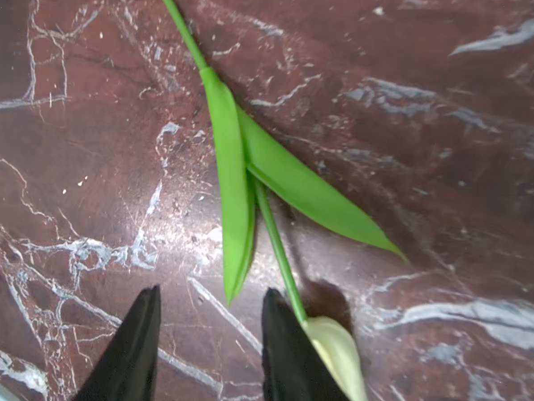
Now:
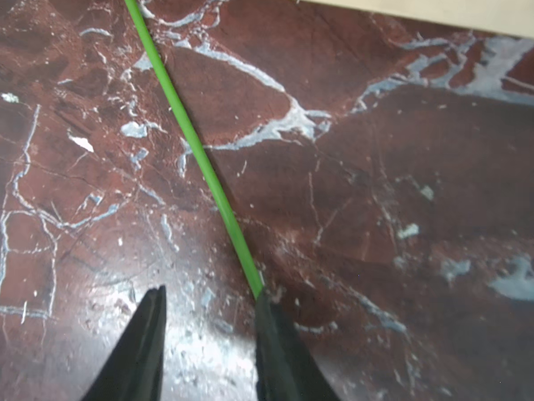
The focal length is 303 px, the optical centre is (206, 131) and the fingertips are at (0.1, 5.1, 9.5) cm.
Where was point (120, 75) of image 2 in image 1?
out of view
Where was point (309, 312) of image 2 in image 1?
[222, 41]
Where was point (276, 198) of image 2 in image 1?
out of view
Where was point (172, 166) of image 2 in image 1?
out of view
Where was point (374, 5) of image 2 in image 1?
out of view
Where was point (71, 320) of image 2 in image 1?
[79, 95]
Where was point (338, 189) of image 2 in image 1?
out of view
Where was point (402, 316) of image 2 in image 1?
[280, 24]
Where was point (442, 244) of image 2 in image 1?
out of view
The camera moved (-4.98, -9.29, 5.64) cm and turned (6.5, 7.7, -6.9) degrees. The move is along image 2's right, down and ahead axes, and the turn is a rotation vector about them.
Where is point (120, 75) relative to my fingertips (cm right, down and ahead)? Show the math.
In image 1: out of view, so can't triangulate
Depth ≈ 14.7 cm
Right of the camera ≈ -4.2 cm
Down from the camera ≈ -2.5 cm
Offset = (right, down, depth) − fingertips = (-4.2, -2.5, 14.7) − (0.1, 5.1, 9.5) = (-4.3, -7.6, 5.2) cm
Would the fingertips close on that exact spot? no
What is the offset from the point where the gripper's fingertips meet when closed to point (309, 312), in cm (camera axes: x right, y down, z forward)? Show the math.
In image 1: (222, 41)
Lens distortion: small, but non-square pixels can throw off triangulation
Depth ≈ 11.7 cm
Right of the camera ≈ 4.0 cm
Down from the camera ≈ 6.5 cm
Offset = (right, down, depth) − fingertips = (4.0, 6.5, 11.7) − (0.1, 5.1, 9.5) = (3.9, 1.4, 2.2) cm
Would the fingertips close on that exact spot? no
